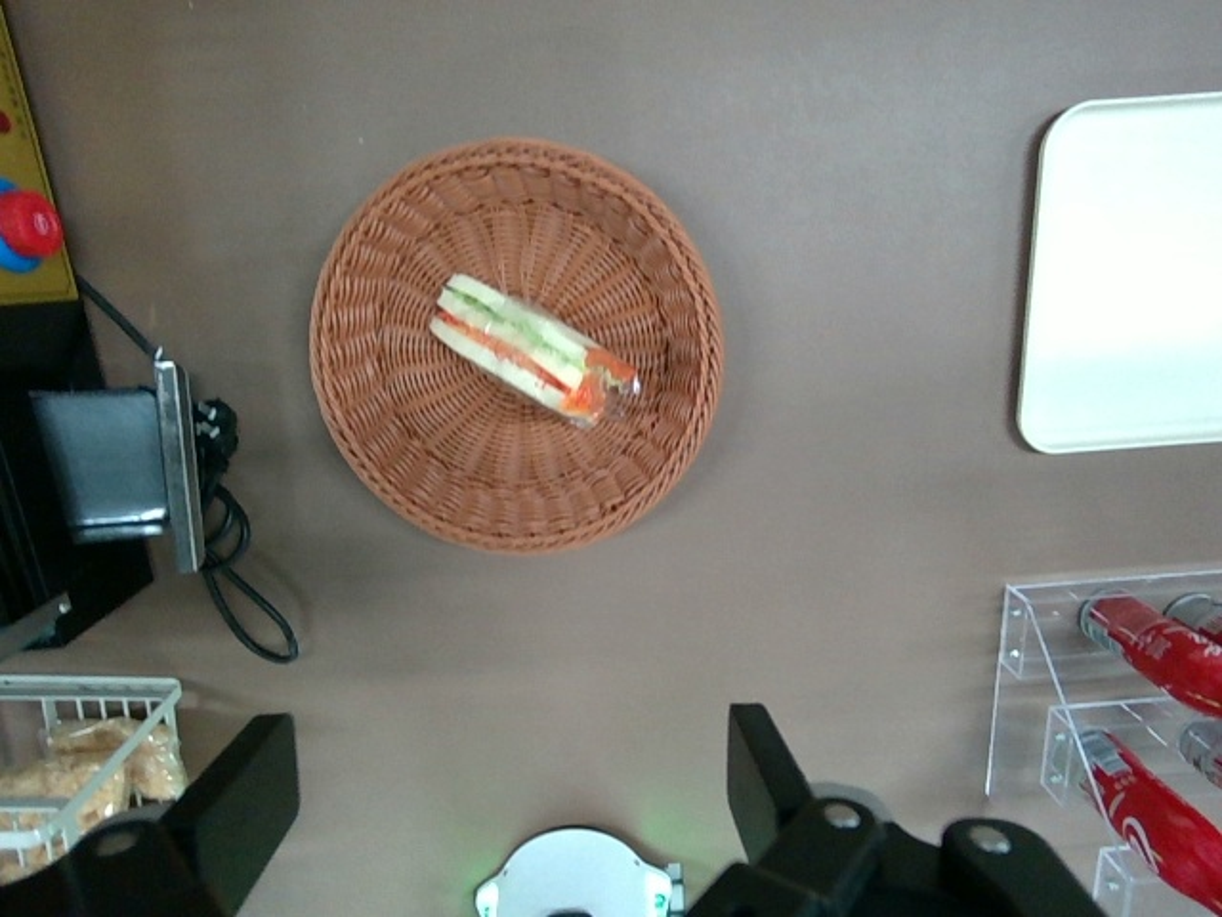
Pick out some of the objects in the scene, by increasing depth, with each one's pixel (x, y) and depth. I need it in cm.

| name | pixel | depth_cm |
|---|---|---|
| wrapped sandwich | [524, 346] | 48.3 |
| red soda bottle | [1167, 833] | 50.9 |
| red soda bottle | [1184, 663] | 55.6 |
| packaged bread | [56, 780] | 57.9 |
| brown wicker basket | [455, 453] | 58.7 |
| white rectangular tray | [1123, 342] | 58.9 |
| packaged bread | [155, 770] | 61.3 |
| white plastic basket | [29, 705] | 65.2 |
| clear acrylic rack | [1053, 684] | 67.7 |

